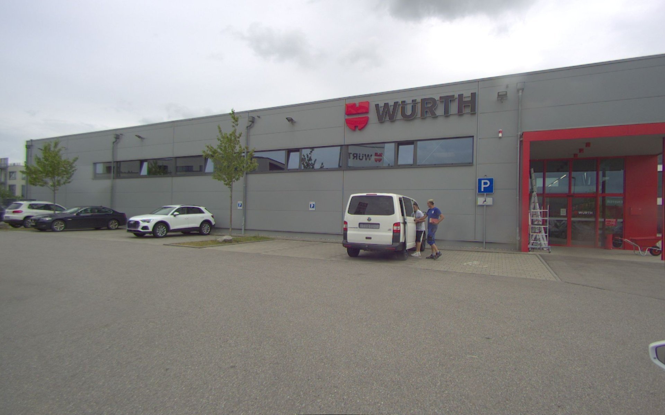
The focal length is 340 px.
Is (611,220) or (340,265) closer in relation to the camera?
(340,265)

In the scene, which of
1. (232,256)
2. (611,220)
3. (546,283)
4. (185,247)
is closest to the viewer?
(546,283)

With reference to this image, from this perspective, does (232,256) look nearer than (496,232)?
Yes

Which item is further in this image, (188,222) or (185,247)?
(188,222)

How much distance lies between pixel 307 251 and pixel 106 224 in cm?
1697

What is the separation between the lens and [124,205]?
23599mm

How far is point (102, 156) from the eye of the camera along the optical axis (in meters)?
24.8

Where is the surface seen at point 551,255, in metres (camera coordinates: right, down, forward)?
(6.99, 1.40, 11.01)

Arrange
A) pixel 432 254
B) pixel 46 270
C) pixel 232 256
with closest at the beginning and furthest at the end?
1. pixel 46 270
2. pixel 232 256
3. pixel 432 254

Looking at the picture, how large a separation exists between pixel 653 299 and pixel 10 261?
46.0ft

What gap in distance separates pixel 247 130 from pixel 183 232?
6.40 meters

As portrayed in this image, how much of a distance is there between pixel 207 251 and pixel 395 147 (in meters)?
9.25

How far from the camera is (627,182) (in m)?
15.0

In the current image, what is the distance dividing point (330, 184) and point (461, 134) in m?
6.32

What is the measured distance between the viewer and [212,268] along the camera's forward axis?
316 inches

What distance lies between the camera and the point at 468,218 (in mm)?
14121

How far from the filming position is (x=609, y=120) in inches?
479

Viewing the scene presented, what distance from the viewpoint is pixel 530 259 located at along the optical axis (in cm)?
1043

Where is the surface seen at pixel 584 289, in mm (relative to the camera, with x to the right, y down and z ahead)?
(4776, 1471, 6530)

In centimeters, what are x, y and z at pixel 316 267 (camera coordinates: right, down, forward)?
(-45, 135, 834)

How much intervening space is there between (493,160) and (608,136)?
12.5 feet

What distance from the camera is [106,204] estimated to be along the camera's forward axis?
24.5 metres

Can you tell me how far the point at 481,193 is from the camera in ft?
45.4
